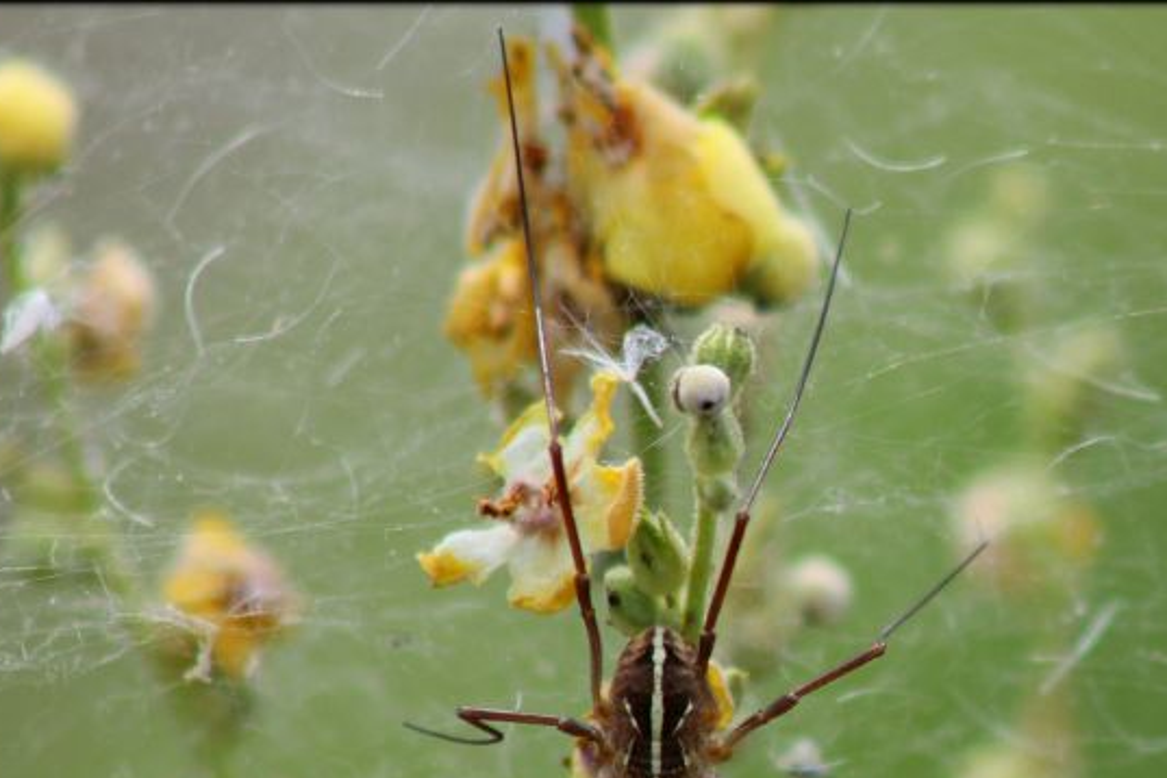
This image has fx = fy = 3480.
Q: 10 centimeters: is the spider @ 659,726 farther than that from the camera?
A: yep
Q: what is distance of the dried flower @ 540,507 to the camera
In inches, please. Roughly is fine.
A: ~5 inches
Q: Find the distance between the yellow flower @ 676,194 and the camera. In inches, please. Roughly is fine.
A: ~6 inches
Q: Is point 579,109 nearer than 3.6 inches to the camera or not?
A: nope
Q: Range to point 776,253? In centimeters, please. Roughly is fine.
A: ~15 centimeters
